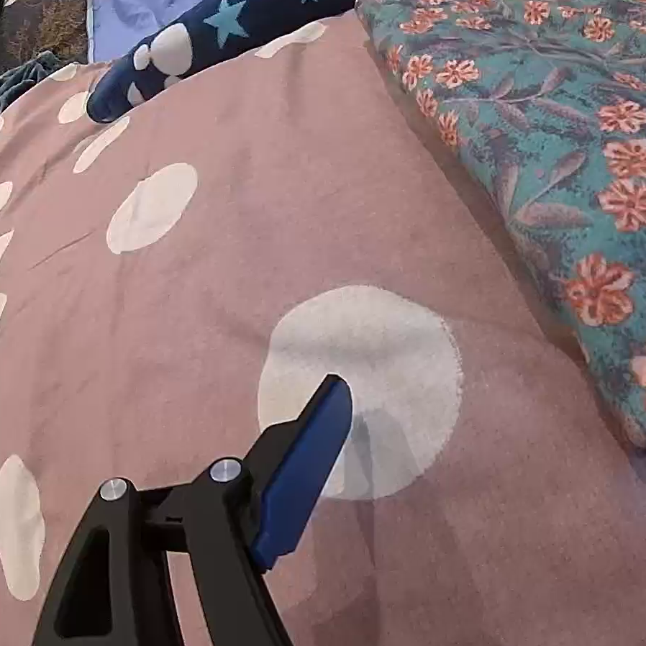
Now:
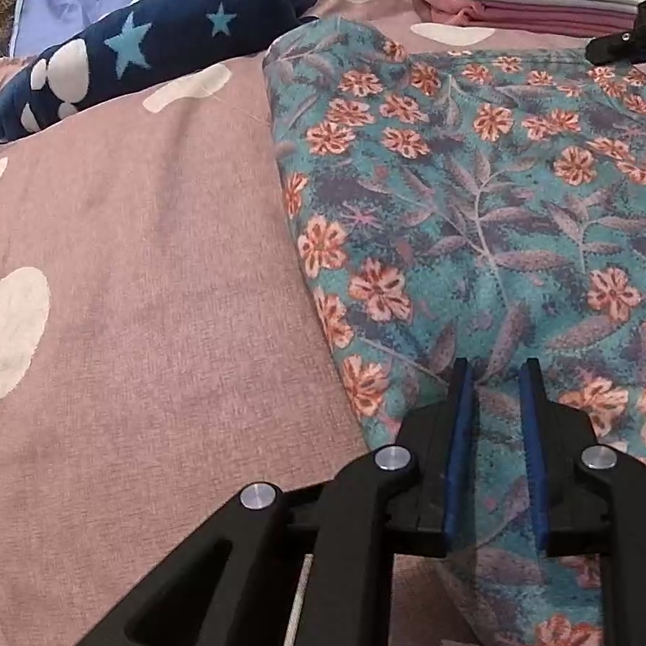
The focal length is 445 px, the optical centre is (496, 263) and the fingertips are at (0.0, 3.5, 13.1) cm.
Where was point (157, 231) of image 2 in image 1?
[288, 117]
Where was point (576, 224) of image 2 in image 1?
[597, 67]
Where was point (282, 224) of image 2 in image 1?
[386, 99]
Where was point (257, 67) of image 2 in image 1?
[348, 17]
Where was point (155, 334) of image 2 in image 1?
[293, 170]
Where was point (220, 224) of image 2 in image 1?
[338, 106]
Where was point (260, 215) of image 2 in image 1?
[369, 96]
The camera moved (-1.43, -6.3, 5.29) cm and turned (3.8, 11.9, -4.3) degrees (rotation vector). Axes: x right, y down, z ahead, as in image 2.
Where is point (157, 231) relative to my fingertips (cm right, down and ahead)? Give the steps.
Match in image 1: (288, 117)
Lens distortion: too large to triangulate
Depth by eye ≈ 13.9 cm
Right of the camera ≈ -13.6 cm
Down from the camera ≈ -1.3 cm
Offset = (right, down, depth) − fingertips = (-13.6, -1.3, 13.9) − (0.0, 3.5, 13.1) = (-13.6, -4.8, 0.8) cm
Between the fingers? no
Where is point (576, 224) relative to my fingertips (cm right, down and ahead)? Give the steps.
Match in image 1: (597, 67)
Lens distortion: too large to triangulate
Depth by eye ≈ 15.2 cm
Right of the camera = (x − centre x) × depth / focal length = (576 − 496) × 15.2 / 445 = 2.7 cm
Down from the camera = (y − centre y) × depth / focal length = (224 − 263) × 15.2 / 445 = -1.3 cm
Offset = (right, down, depth) − fingertips = (2.7, -1.3, 15.2) − (0.0, 3.5, 13.1) = (2.7, -4.8, 2.1) cm
Between the fingers? no
